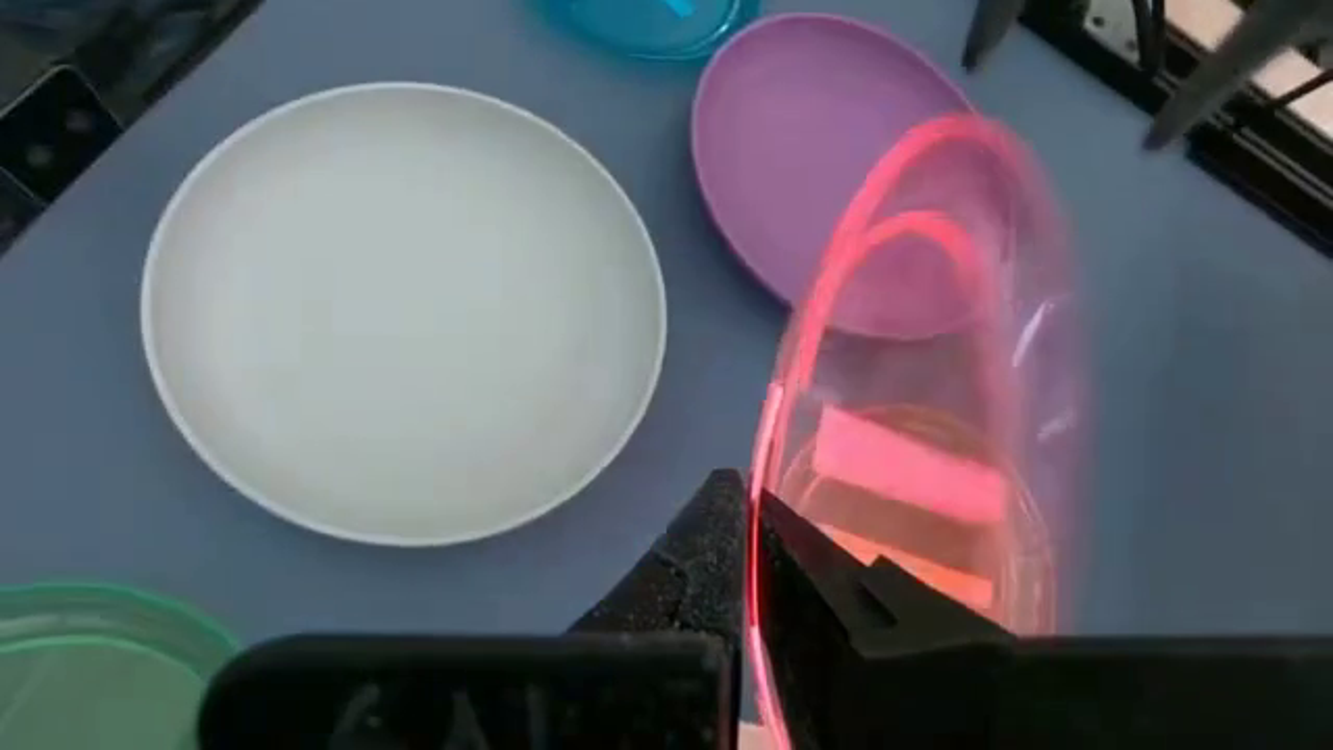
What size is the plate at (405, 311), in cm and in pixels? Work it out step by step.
True span ≈ 19.0 cm
Edges: (142, 314), (665, 314)
Apparent span = 665 - 142 = 523 px
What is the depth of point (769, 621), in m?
0.086
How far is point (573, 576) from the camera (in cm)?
27.7
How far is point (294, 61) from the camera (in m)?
0.299
